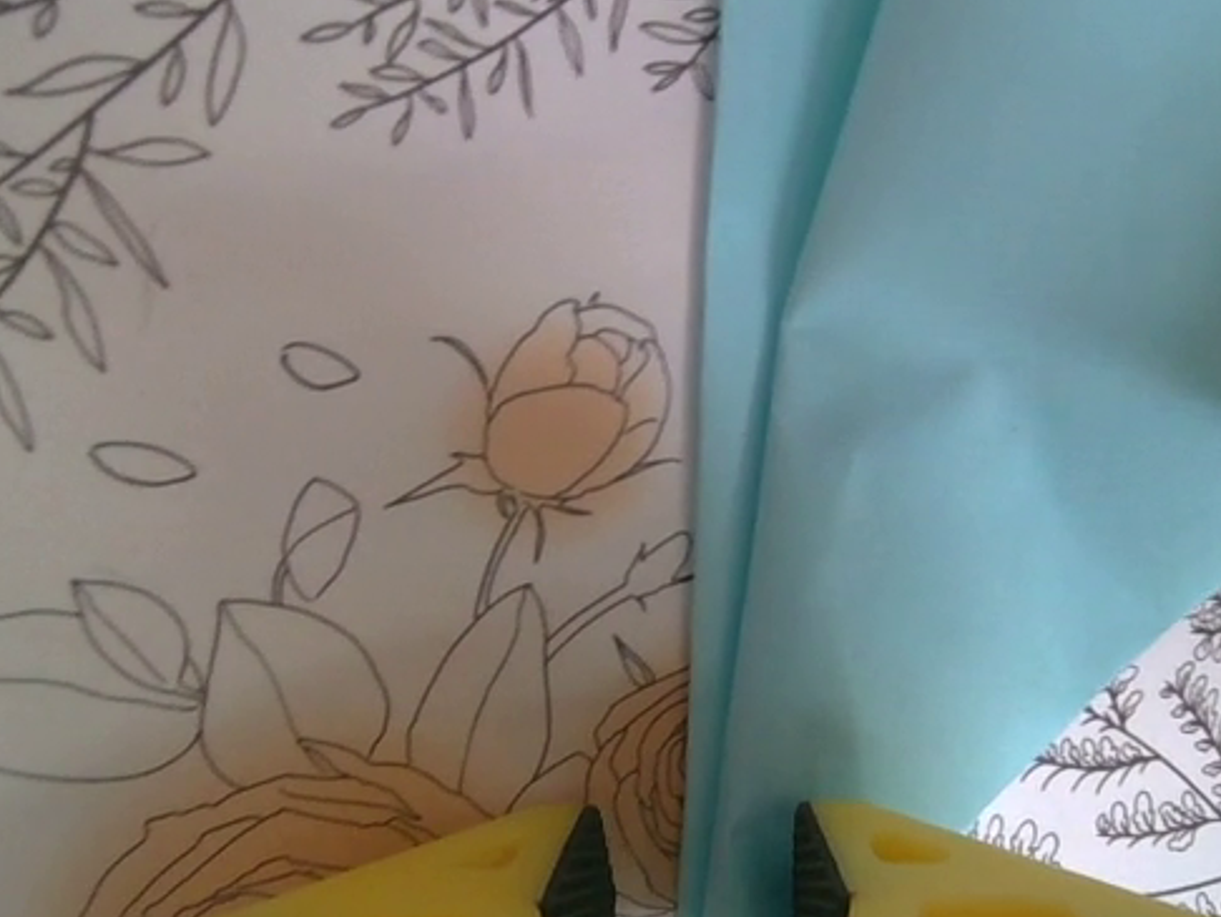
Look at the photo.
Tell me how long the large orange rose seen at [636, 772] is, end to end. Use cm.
I make the large orange rose seen at [636, 772] about 2.2 centimeters.

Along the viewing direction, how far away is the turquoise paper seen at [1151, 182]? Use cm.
Estimated at 8.9 centimeters.

